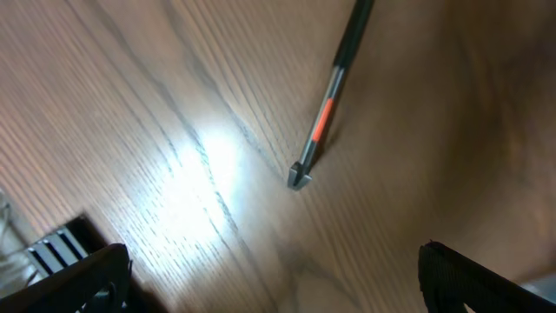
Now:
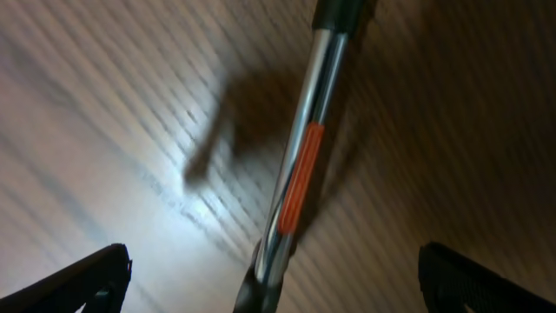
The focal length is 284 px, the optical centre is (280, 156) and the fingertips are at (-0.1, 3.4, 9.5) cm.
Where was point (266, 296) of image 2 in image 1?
[303, 170]
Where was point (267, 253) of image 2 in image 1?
[305, 152]
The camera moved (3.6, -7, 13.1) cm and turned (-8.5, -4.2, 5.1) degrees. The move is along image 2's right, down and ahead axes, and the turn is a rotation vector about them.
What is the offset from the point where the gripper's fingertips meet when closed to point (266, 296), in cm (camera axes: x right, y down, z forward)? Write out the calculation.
Match in image 1: (303, 170)
Lens distortion: small
With the camera's turn undone = (303, 170) rotated by (8.5, 4.2, -5.1) degrees = (324, 125)
Parallax in y = 125 − 296 = -171 px
Pixels from centre = 125 − 156 = -31 px
Depth = (focal length × move down − pixels from centre × move ahead) / parallax = (284 × (-7) − (-31) × 13.1) / (-171) = (-1988 − (-406.1)) / (-171) = -1581.9 / (-171) = 9.3 cm
Right of the camera = (x − centre x) × depth / focal length = (266 − 280) × 9.3 / 284 = -0.5 cm
Down from the camera = (y − centre y) × depth / focal length = (296 − 156) × 9.3 / 284 = 4.6 cm
From the fingertips = (right, down, depth) − fingertips = (-0.5, 4.6, 9.3) − (-0.1, 3.4, 9.5) = (-0.4, 1.2, -0.2) cm
Would the fingertips close on that exact spot? yes
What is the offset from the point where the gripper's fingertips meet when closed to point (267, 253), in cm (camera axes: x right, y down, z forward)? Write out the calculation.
Match in image 1: (305, 152)
Lens distortion: small
With the camera's turn undone = (305, 152) rotated by (8.5, 4.2, -5.1) degrees = (324, 106)
Parallax in y = 106 − 253 = -147 px
Pixels from centre = 106 − 156 = -50 px
Depth = (focal length × move down − pixels from centre × move ahead) / parallax = (284 × (-7) − (-50) × 13.1) / (-147) = (-1988 − (-655)) / (-147) = -1333 / (-147) = 9.1 cm
Right of the camera = (x − centre x) × depth / focal length = (267 − 280) × 9.1 / 284 = -0.4 cm
Down from the camera = (y − centre y) × depth / focal length = (253 − 156) × 9.1 / 284 = 3.1 cm
From the fingertips = (right, down, depth) − fingertips = (-0.4, 3.1, 9.1) − (-0.1, 3.4, 9.5) = (-0.3, -0.3, -0.4) cm
Would the fingertips close on that exact spot? yes
